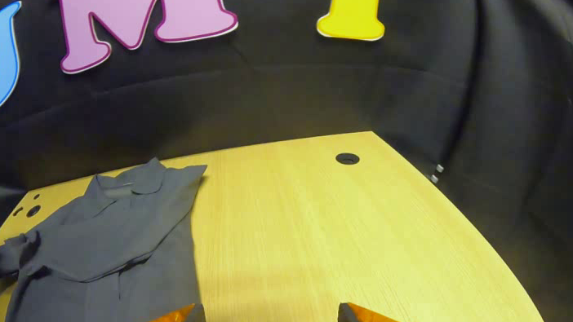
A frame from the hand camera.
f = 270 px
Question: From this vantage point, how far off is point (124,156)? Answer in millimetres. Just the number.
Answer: 573

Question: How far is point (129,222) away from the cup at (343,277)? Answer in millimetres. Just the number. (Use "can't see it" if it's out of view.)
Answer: can't see it

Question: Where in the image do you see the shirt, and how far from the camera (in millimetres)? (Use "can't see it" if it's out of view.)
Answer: (104,241), 345 mm

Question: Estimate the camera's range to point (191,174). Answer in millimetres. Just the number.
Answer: 495

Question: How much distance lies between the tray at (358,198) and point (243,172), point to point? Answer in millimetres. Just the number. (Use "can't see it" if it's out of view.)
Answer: can't see it

